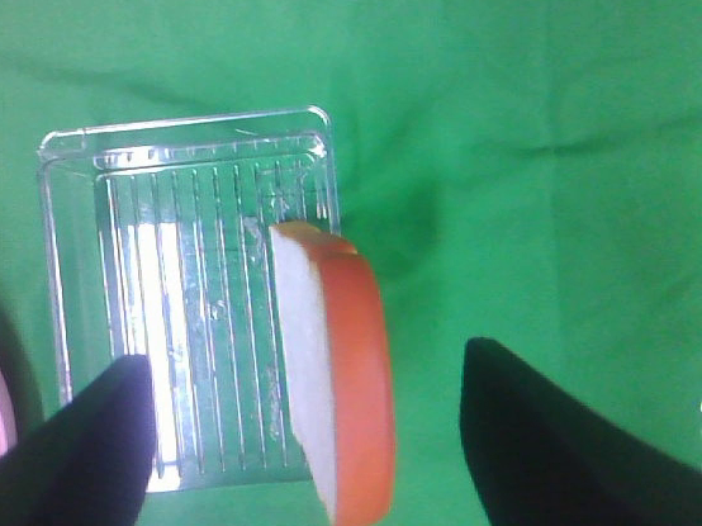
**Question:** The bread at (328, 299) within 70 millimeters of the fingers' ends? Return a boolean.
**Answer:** False

